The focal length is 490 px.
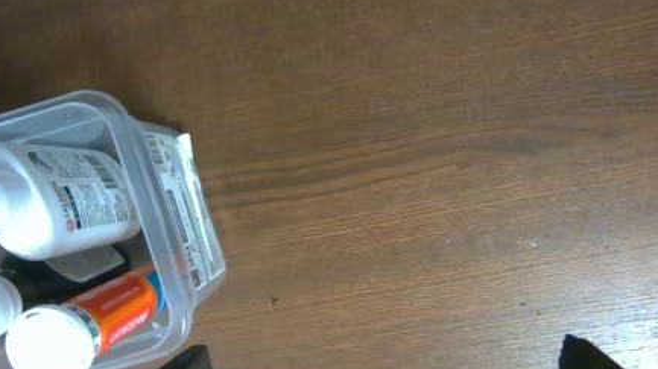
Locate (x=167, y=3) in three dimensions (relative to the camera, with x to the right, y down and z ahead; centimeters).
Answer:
(-10.5, -11.9, 33.5)

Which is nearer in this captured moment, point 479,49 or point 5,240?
point 5,240

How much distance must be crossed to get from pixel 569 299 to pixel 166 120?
0.963ft

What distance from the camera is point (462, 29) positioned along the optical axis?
31.2 centimetres

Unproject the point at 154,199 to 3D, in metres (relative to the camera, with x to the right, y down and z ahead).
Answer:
(-0.086, 0.008, 0.250)

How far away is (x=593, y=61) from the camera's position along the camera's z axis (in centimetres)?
30.2

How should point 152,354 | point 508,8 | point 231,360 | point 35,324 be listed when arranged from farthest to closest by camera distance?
1. point 231,360
2. point 508,8
3. point 152,354
4. point 35,324

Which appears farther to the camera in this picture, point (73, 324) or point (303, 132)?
point (303, 132)

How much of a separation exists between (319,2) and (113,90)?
15.1cm

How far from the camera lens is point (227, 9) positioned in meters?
0.330

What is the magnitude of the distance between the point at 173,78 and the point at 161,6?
0.047m

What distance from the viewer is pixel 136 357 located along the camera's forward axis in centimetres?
24.5

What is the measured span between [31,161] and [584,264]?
323 mm

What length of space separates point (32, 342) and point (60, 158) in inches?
4.13

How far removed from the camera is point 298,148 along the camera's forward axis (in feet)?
1.080

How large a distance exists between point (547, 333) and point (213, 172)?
248 millimetres

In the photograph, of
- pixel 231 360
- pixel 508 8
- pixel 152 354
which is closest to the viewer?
pixel 152 354

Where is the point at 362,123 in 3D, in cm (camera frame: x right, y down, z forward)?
(2.2, -4.0, 32.3)

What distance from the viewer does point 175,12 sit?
0.335m

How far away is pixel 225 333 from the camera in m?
0.343

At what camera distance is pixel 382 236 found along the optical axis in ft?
1.068

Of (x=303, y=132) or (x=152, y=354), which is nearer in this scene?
(x=152, y=354)

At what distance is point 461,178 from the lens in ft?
1.040
